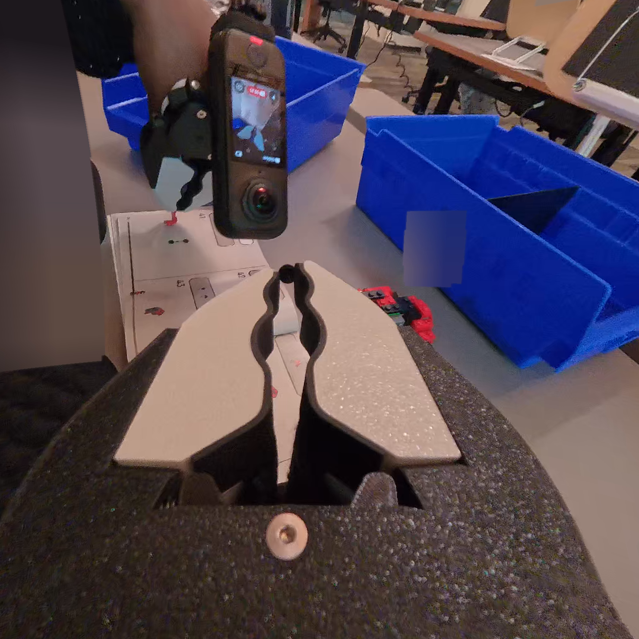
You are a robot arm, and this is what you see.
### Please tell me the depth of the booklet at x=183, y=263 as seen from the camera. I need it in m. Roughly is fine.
Roughly 0.31m.

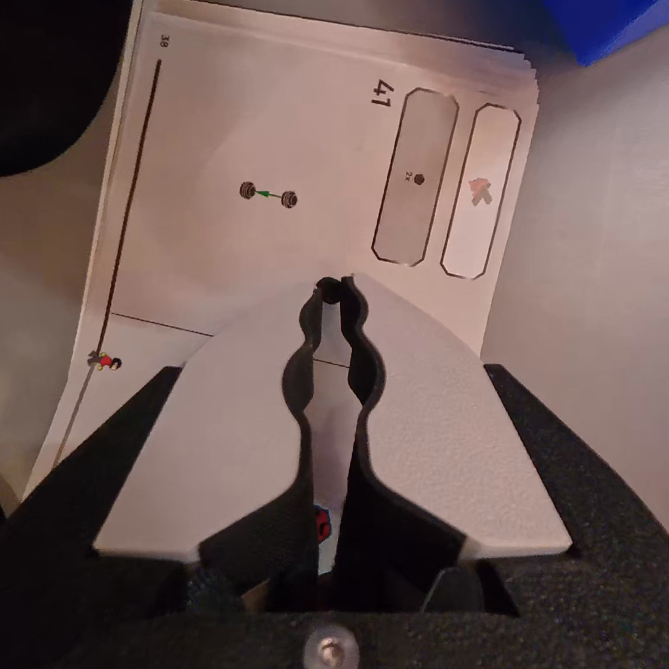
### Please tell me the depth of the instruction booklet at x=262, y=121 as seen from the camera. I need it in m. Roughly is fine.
Roughly 0.16m.

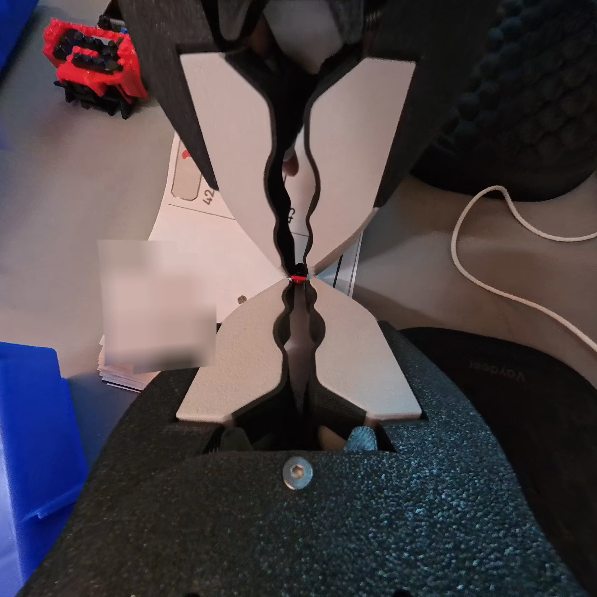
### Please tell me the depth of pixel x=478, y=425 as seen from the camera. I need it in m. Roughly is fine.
Roughly 0.06m.

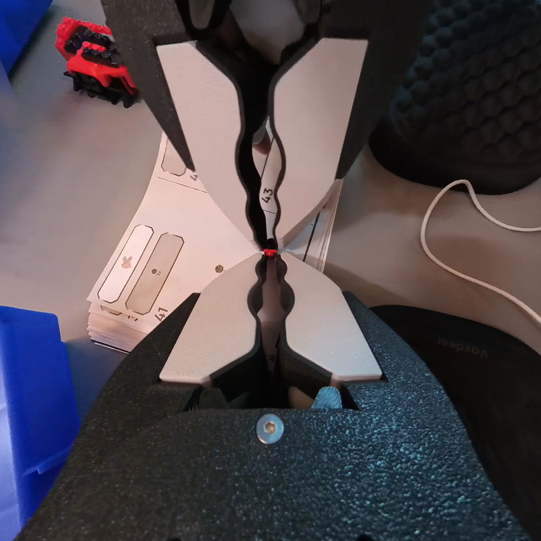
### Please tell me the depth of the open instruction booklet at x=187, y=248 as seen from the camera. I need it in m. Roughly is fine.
Roughly 0.15m.

